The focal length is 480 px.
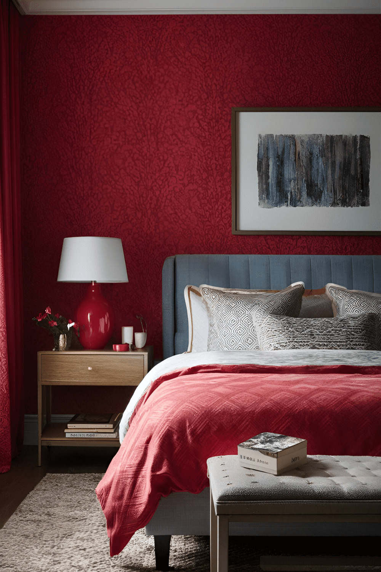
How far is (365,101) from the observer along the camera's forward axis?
3.40 meters

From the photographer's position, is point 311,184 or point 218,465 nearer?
point 218,465

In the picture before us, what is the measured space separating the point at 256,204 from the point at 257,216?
8 centimetres

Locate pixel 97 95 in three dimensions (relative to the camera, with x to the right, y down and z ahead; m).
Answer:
(-0.66, -1.34, 3.40)

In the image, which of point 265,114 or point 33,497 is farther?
point 265,114

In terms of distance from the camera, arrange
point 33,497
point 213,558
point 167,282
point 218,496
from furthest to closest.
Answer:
point 167,282, point 33,497, point 213,558, point 218,496

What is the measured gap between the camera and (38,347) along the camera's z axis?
11.2ft

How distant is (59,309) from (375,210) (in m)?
2.36

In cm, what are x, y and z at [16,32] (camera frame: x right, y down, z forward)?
(-117, -170, 323)

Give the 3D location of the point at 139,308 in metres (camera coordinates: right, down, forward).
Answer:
(-0.36, 0.16, 3.41)

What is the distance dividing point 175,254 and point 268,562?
7.83 feet

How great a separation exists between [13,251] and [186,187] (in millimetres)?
1256

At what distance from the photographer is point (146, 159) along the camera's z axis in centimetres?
341

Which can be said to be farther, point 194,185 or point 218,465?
point 194,185

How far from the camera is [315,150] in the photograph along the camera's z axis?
342cm

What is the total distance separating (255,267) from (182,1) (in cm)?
191

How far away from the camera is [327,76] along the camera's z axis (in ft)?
11.1

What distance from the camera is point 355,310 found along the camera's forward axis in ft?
8.87

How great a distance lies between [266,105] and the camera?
3.42m

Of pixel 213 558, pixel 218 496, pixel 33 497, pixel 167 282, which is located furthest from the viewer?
pixel 167 282

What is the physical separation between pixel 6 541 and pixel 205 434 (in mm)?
1026

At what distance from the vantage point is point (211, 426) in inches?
59.9

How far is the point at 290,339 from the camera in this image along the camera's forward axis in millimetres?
2410
